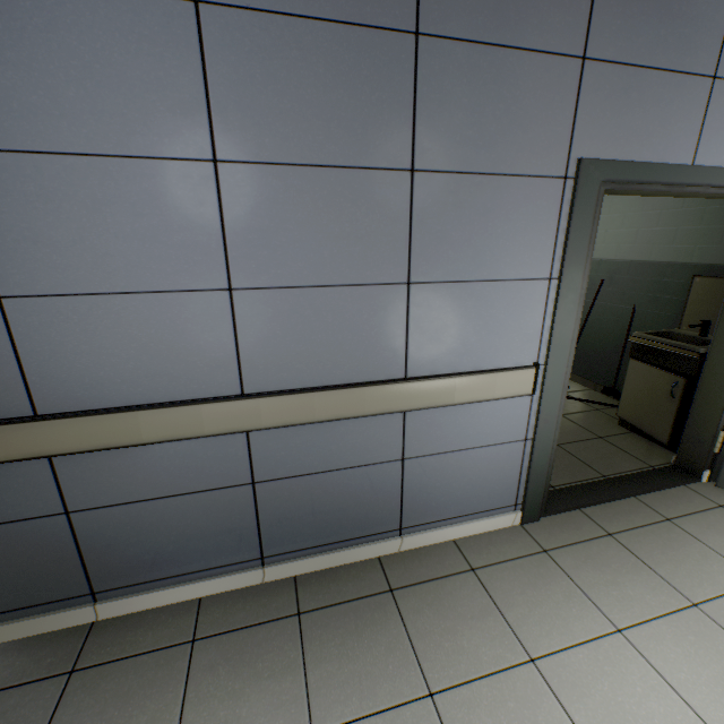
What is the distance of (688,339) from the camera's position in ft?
10.9

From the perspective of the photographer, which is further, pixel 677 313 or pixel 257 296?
pixel 677 313

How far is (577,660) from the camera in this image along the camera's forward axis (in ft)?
5.41

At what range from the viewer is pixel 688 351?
2.98 m

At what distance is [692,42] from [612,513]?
8.94 ft

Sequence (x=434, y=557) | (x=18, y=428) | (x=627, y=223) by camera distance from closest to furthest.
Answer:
(x=18, y=428) < (x=434, y=557) < (x=627, y=223)

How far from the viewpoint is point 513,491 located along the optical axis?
2361 mm

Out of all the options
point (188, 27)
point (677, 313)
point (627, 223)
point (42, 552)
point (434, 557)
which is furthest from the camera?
point (627, 223)

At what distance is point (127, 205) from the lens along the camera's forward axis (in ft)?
4.47

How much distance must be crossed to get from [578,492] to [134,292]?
3.09m

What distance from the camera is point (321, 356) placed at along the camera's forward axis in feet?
5.72

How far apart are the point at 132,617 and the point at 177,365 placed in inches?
53.5

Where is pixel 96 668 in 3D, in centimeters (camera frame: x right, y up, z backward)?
(-119, -137, -162)

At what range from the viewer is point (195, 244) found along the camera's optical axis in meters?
1.46

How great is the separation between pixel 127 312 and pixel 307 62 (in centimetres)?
120

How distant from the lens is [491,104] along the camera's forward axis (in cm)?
160

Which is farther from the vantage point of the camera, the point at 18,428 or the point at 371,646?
the point at 371,646

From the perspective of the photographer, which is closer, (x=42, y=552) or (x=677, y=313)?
(x=42, y=552)

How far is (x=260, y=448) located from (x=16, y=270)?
1.18 meters

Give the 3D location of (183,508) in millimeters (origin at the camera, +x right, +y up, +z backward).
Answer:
(-882, -725, -1792)

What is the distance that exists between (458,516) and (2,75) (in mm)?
2842

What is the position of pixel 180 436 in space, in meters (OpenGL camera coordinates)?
(-0.81, -0.33, -1.62)

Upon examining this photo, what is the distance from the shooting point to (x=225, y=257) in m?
1.50
